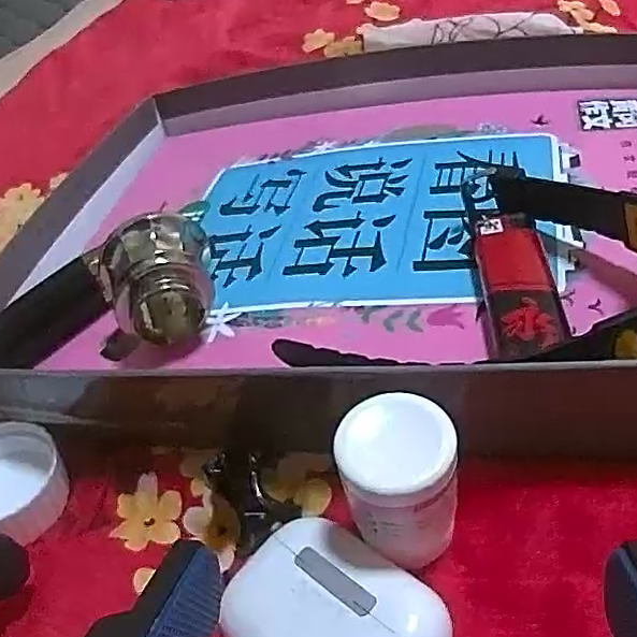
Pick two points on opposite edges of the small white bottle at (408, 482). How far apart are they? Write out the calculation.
Physical span ≈ 2.5 cm
Edges: (341, 482), (457, 482)
Apparent span = 457 - 341 = 116 px
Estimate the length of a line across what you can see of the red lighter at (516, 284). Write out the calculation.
Physical span ≈ 2.4 cm
Edges: (478, 292), (553, 277)
Apparent span = sqrt((553 - 478)^2 + (292 - 277)^2) = 76 px
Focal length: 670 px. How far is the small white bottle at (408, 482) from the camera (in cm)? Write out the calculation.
Distance = focal length * physical span / apparent span = 670 * 2.5 / 116 = 14.4 cm
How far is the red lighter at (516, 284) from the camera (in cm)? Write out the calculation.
Distance = focal length * physical span / apparent span = 670 * 2.4 / 76 = 21.2 cm
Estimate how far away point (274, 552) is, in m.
0.164
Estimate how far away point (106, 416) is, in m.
0.202
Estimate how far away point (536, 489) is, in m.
0.174
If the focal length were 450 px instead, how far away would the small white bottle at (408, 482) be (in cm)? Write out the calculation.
Distance = focal length * physical span / apparent span = 450 * 2.5 / 116 = 9.7 cm
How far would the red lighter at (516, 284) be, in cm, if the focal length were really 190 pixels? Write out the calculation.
Distance = focal length * physical span / apparent span = 190 * 2.4 / 76 = 6.0 cm
